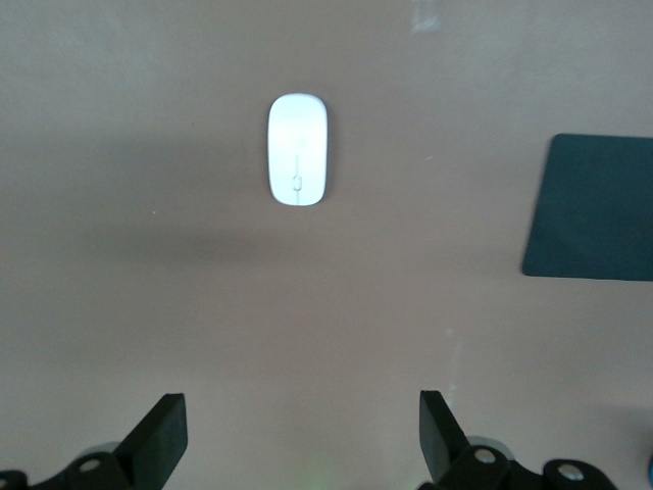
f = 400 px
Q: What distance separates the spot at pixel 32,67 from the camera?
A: 38.3 centimeters or so.
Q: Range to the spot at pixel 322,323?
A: Estimated at 48.3 centimeters.
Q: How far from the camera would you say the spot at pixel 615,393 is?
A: It's 51.6 centimeters away.
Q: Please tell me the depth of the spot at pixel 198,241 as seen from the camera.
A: Roughly 44.8 centimeters from the viewpoint.
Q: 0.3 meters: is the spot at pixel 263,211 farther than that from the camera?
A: Yes.
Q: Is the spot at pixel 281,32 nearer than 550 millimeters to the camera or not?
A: Yes.
